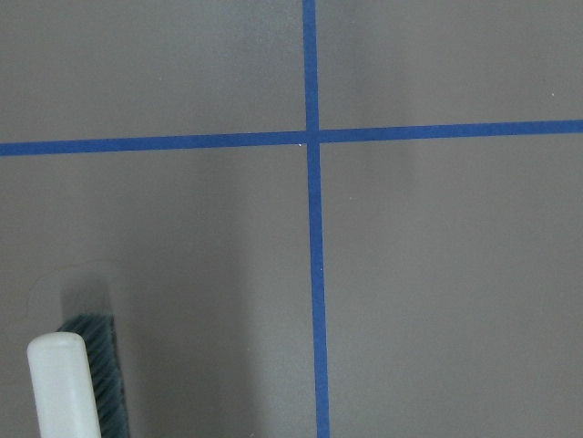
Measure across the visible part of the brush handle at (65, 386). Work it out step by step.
Physical size ≈ 3.6 cm
Opposite edges: (33, 392), (91, 382)
Apparent size = √((91 - 33)² + (392 - 382)²) = 59 px
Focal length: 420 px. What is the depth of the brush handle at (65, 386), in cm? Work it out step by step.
Distance from the camera = focal length · physical size / apparent size = 420 · 3.6 / 59 = 25.6 cm
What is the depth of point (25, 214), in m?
0.327
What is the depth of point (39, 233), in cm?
32.7
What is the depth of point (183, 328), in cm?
32.8
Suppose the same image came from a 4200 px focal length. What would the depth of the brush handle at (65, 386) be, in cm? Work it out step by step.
Distance from the camera = focal length · physical size / apparent size = 4200 · 3.6 / 59 = 256.3 cm
